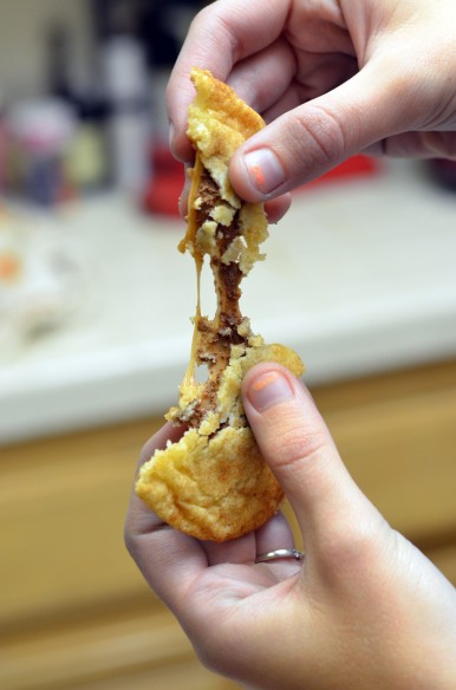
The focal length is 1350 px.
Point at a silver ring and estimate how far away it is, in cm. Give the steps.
Position in the image: (279, 555)
Edge pixels: (255, 558), (301, 552)
Apparent size = √((301 - 255)² + (558 - 552)²) = 46 px
Physical size ≈ 1.6 cm
Depth = focal length · physical size / apparent size = 1350 · 1.6 / 46 = 47.0 cm
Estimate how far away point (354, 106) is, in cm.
42.9
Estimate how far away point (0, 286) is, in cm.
67.9
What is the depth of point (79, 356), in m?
0.64
